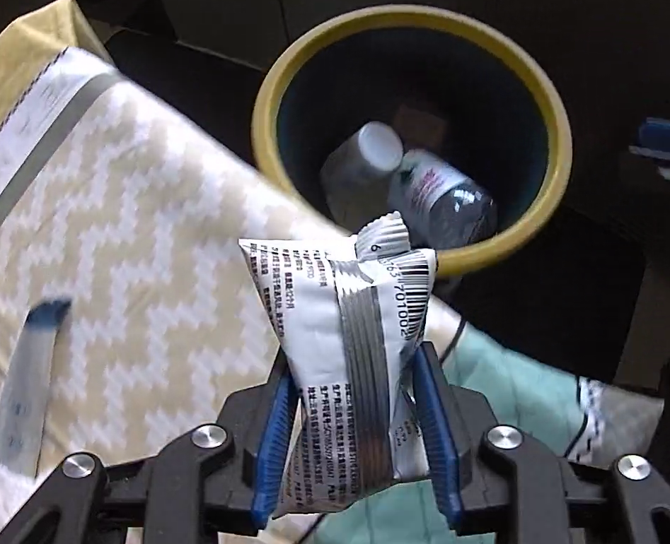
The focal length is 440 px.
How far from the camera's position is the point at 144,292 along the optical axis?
22.3 cm

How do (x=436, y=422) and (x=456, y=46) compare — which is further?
(x=456, y=46)

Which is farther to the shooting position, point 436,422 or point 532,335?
point 532,335

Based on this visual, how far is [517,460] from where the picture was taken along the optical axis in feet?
0.222

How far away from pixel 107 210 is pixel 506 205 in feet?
0.956

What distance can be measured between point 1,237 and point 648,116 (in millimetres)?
793

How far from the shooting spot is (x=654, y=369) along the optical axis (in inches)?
32.08

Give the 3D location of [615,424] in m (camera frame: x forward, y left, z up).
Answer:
(0.200, -0.158, -0.090)

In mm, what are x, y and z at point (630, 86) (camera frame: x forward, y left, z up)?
(486, -430, 267)

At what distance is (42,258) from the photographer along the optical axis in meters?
0.232

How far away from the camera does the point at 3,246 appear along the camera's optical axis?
237 millimetres

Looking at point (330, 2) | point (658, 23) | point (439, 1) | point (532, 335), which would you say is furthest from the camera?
point (532, 335)

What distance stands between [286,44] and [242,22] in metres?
0.122

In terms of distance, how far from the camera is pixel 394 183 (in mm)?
376

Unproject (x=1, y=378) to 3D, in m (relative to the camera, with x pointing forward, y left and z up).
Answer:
(0.214, 0.216, -0.072)

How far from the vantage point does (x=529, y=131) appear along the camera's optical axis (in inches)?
12.03

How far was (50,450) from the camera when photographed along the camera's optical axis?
203 mm

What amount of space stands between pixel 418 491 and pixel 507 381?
7.1 cm

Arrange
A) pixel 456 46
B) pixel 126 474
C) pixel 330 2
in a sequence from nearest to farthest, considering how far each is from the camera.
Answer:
pixel 126 474 < pixel 456 46 < pixel 330 2

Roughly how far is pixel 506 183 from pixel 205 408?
28.8 cm

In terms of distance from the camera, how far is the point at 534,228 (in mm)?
265

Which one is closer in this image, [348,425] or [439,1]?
[348,425]

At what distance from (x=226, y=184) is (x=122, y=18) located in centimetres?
127.3
